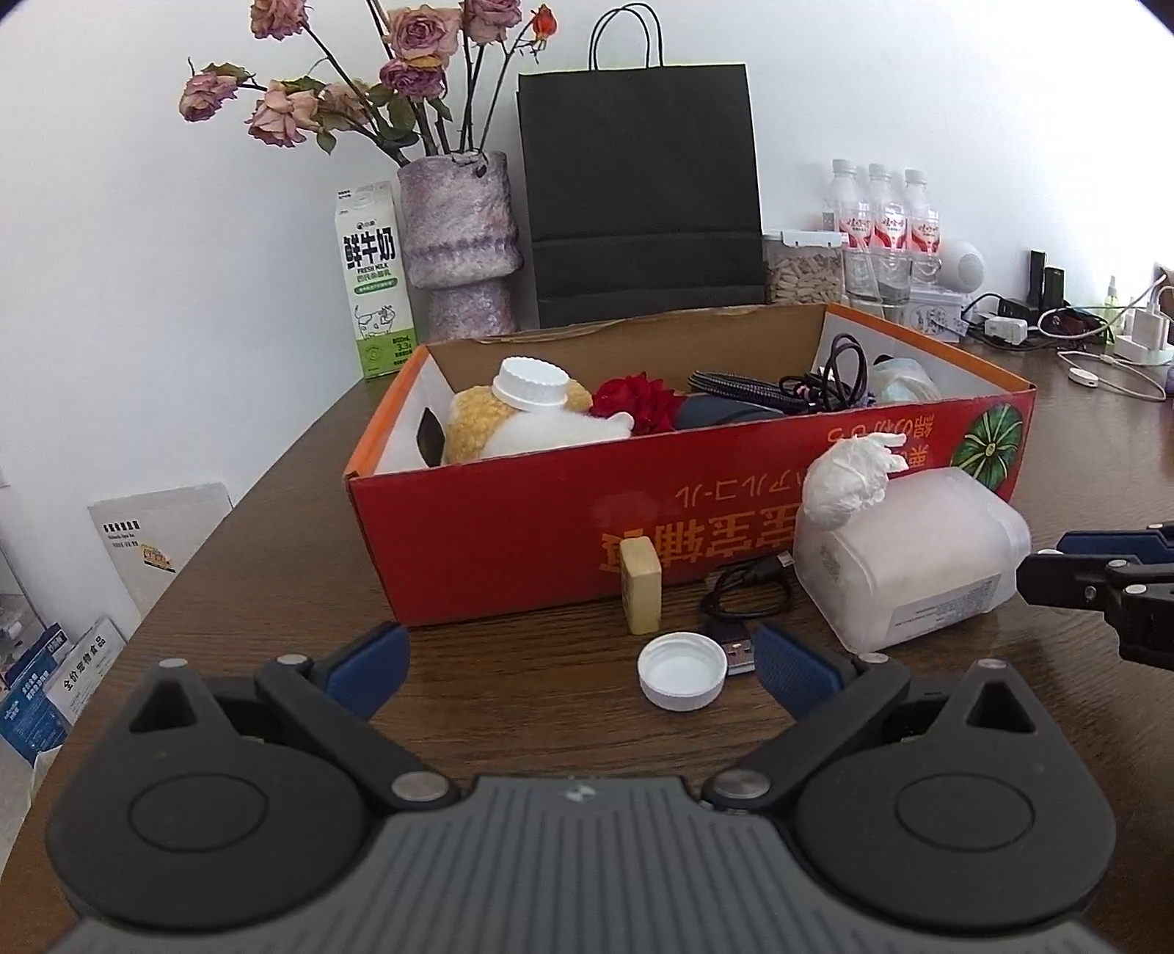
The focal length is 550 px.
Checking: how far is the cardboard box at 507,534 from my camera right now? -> 19.8 centimeters.
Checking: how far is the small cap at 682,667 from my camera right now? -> 17.7 centimeters.
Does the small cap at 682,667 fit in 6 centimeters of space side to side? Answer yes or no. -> Yes.
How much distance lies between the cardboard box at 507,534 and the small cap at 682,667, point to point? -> 7.8 centimeters.
